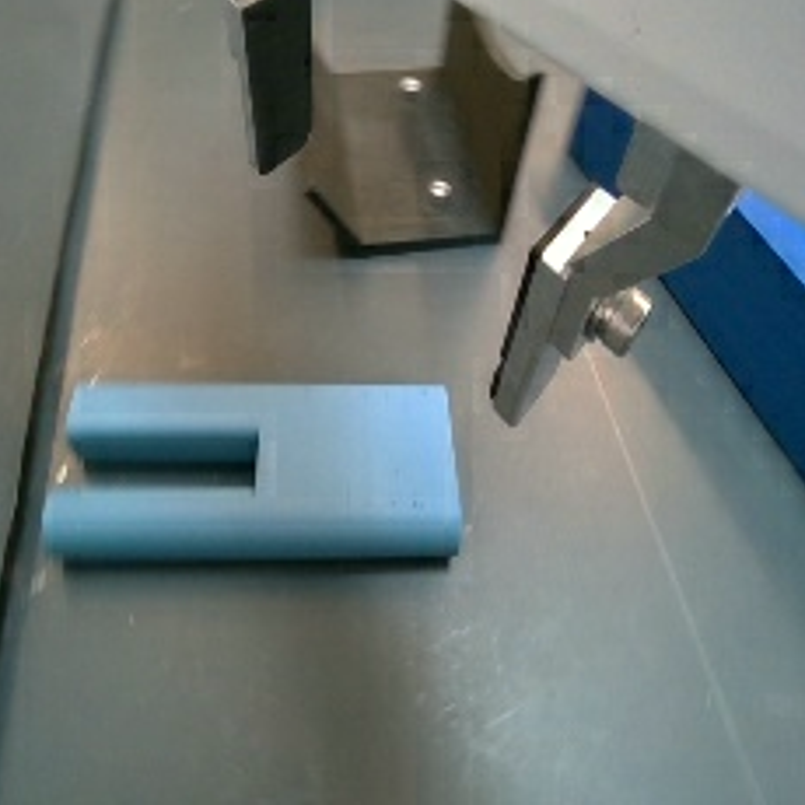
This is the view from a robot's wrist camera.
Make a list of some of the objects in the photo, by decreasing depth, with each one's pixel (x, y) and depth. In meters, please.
1. dark metal bracket: [397, 159], 0.313 m
2. light blue plastic block: [344, 470], 0.206 m

